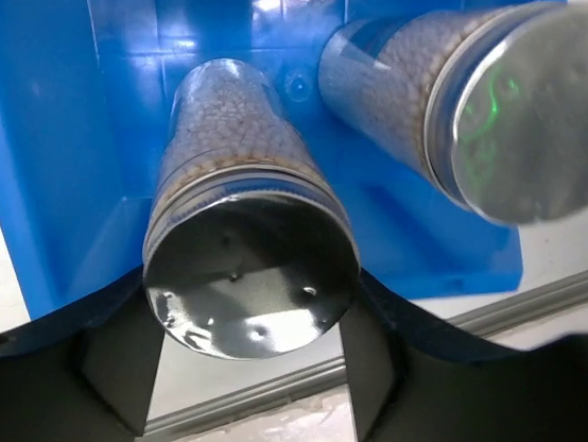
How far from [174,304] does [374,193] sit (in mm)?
179

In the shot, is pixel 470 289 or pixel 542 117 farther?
pixel 470 289

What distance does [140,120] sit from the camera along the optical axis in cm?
23.2

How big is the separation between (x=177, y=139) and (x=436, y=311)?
262 millimetres

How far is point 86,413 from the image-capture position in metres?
0.079

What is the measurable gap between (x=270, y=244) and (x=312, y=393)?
0.282 metres

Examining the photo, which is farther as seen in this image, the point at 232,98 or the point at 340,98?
the point at 340,98

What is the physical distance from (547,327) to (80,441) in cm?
37.3

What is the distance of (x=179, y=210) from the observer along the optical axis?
0.101 meters

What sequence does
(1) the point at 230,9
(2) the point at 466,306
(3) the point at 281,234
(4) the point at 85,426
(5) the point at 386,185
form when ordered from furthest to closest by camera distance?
(2) the point at 466,306, (5) the point at 386,185, (1) the point at 230,9, (3) the point at 281,234, (4) the point at 85,426

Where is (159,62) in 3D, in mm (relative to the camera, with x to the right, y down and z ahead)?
(-73, -87, 222)

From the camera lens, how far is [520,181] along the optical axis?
119 mm

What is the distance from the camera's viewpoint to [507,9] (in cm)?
11.4

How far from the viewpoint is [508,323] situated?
1.155 feet

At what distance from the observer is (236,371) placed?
1.063ft

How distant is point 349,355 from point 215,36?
0.591ft

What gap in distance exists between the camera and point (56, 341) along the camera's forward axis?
71 millimetres

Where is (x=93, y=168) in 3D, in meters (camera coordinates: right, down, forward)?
(-0.098, -0.026, 0.197)

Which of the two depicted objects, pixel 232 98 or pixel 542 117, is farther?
pixel 232 98

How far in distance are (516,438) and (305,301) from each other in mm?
68

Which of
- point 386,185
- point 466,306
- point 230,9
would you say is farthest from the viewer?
point 466,306

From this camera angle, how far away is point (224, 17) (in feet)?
0.719

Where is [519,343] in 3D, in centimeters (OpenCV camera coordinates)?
(18.5, 10.1, 35.3)
